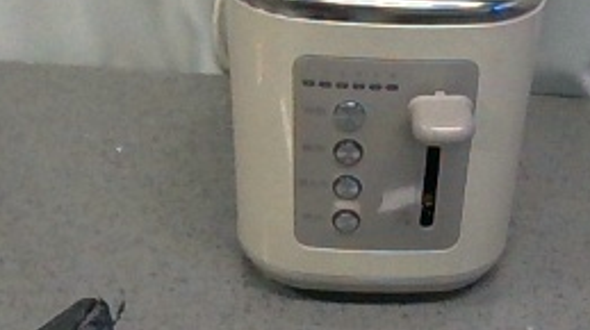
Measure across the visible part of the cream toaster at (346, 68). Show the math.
Actual size ~ 14.2 cm
Endpoints: (231, 68), (531, 68)
Size in pixels = 531 - 231 = 300 px
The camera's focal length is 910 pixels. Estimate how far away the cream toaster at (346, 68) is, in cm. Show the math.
Distance = focal length * actual size / size in pixels = 910 * 14.2 / 300 = 43.1 cm
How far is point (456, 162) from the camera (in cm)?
43.6
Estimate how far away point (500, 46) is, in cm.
41.0
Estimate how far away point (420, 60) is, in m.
0.406
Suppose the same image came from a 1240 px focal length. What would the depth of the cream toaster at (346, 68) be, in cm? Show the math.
Distance = focal length * actual size / size in pixels = 1240 * 14.2 / 300 = 58.7 cm
